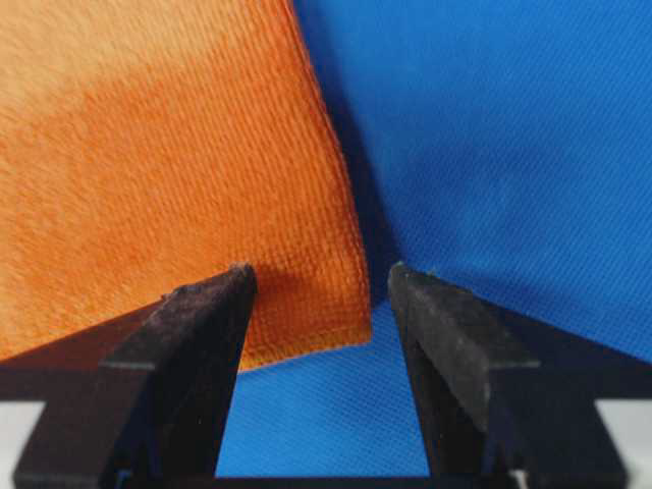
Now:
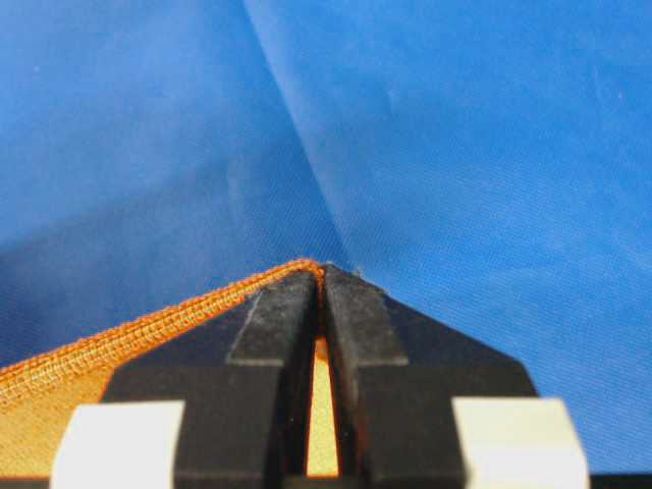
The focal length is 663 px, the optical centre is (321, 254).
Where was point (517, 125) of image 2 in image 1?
out of view
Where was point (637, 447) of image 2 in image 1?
out of view
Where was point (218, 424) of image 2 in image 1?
on the gripper
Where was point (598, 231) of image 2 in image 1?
out of view
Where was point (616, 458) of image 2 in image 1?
out of view
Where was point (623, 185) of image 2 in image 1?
out of view
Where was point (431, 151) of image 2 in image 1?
out of view
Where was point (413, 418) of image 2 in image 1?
on the gripper
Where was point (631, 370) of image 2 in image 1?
out of view
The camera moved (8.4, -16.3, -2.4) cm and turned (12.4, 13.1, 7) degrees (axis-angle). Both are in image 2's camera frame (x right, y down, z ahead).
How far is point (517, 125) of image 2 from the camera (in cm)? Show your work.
Match in image 1: out of view, so can't triangulate
Estimated depth ≈ 25.6 cm
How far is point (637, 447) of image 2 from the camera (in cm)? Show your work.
Match in image 1: out of view, so can't triangulate
Estimated depth ≈ 24.1 cm
